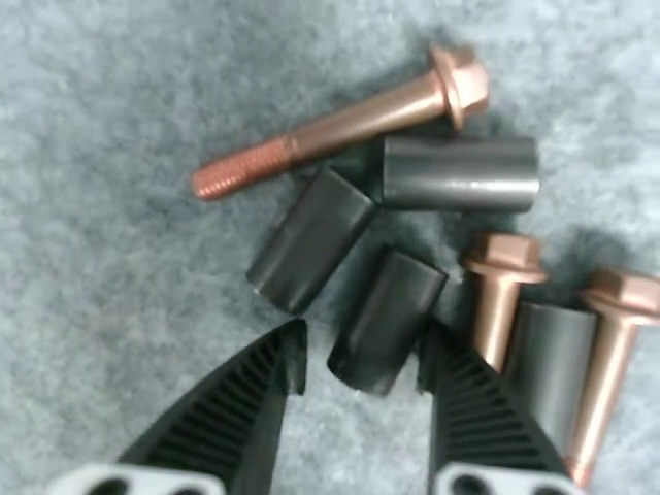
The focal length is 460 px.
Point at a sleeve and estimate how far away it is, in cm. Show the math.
Location: (388, 321)
Edges: (352, 387), (417, 259)
Apparent size = sqrt((417 - 352)**2 + (387 - 259)**2) = 144 px
Actual size ~ 3.3 cm
Depth = focal length * actual size / apparent size = 460 * 3.3 / 144 = 10.5 cm
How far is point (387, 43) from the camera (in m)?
0.111
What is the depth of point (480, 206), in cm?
10.2
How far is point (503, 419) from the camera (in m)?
0.088
